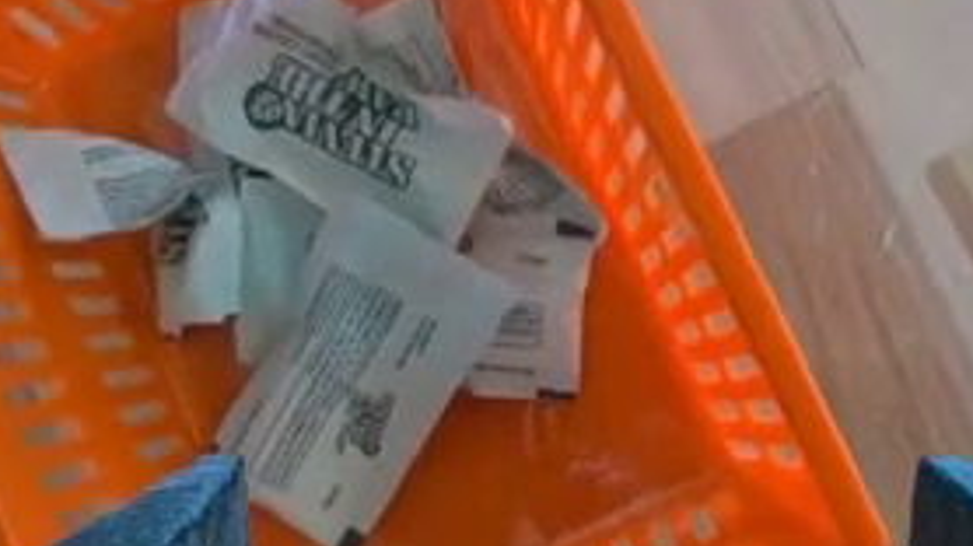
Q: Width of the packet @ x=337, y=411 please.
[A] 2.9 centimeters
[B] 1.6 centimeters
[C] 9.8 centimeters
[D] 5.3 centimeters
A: A
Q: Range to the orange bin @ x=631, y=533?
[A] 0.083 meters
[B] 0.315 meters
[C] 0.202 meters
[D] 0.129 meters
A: C
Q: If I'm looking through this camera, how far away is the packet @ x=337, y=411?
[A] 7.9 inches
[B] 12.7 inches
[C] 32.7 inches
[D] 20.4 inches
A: A
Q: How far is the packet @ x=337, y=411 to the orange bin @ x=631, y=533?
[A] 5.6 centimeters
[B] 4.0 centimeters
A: A
